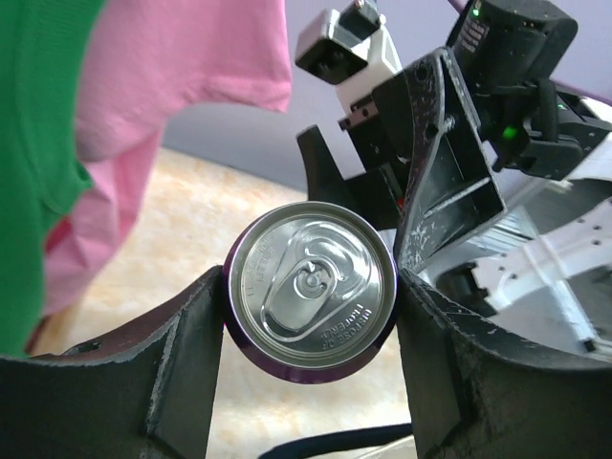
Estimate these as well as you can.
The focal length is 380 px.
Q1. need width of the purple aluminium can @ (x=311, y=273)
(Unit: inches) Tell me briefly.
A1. To grasp the purple aluminium can @ (x=311, y=273), the gripper must open about 2.2 inches.

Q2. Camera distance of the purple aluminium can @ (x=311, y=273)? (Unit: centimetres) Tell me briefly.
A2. The camera sees the purple aluminium can @ (x=311, y=273) at a depth of 12.4 centimetres.

